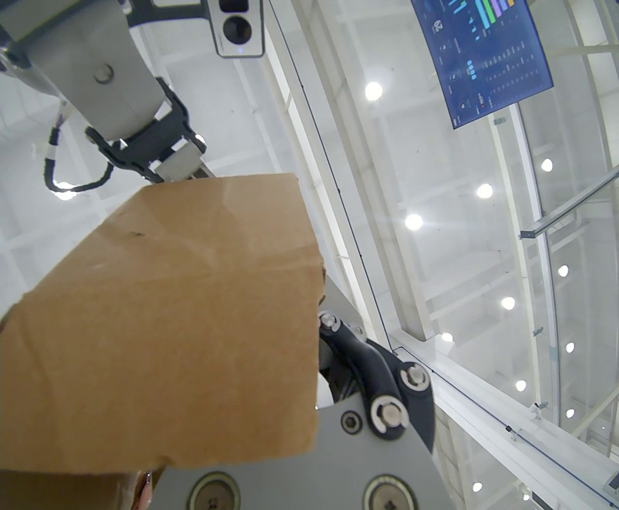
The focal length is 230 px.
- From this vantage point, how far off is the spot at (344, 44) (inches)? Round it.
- ~148 in.
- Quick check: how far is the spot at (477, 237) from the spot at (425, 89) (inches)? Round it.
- ~120 in.
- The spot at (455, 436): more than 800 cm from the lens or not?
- No.
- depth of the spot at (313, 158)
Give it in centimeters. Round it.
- ~410 cm.
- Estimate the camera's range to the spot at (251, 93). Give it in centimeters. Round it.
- ~442 cm.
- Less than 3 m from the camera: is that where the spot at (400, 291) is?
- No.
